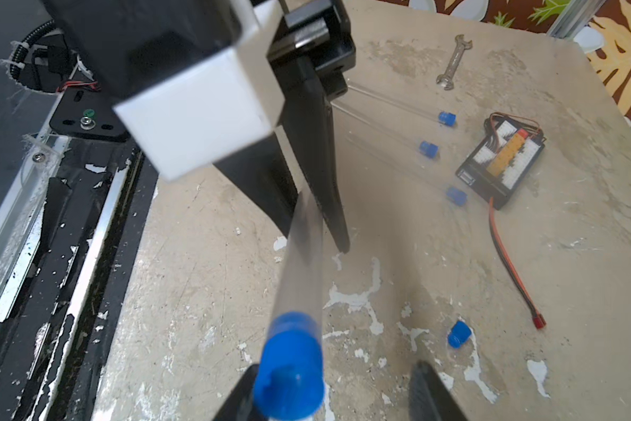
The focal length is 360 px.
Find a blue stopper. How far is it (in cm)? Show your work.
Pixel: (288, 381)
Endpoints: (259, 366), (322, 366)
Span in pixels = 322 - 259 = 63 px
Real span: about 1.5 cm
Depth = focal length * real span / span in pixels = 360 * 1.5 / 63 = 8.6 cm
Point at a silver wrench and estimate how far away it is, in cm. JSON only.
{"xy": [443, 80], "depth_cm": 54.9}
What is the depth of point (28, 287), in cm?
28.9
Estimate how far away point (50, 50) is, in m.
0.389
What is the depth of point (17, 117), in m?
0.354
